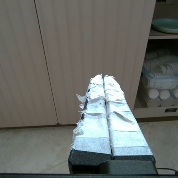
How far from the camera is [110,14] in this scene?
0.585 m

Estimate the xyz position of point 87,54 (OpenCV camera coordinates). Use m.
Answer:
(-0.008, -0.143, 0.676)

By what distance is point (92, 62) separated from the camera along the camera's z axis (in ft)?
2.300

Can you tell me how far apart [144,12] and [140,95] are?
0.564 m

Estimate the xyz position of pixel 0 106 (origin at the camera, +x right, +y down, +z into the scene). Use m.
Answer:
(-0.457, 0.090, 0.823)

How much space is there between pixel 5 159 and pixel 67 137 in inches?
13.07

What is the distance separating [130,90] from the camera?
81.4 cm

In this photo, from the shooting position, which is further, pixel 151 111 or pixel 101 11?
pixel 151 111

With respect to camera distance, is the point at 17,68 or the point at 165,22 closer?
the point at 17,68

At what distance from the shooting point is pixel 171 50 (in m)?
1.135

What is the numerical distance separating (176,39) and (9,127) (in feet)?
4.123

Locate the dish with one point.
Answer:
(171, 25)

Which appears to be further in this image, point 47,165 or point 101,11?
point 47,165

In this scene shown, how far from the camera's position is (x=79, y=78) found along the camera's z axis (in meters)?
0.746

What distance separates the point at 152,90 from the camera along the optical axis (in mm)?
912

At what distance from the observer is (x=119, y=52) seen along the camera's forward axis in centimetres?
67.9

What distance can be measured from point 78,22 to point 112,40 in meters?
0.150

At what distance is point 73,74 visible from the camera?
0.730 metres
